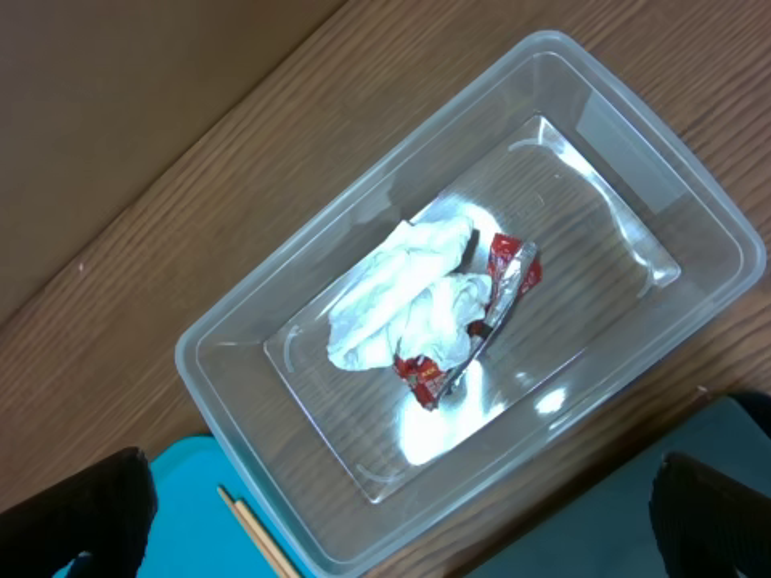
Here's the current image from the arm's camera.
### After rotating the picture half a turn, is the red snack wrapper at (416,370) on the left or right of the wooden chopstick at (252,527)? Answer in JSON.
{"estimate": "left"}

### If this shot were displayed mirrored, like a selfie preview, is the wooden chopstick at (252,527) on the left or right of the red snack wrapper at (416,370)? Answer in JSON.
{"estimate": "right"}

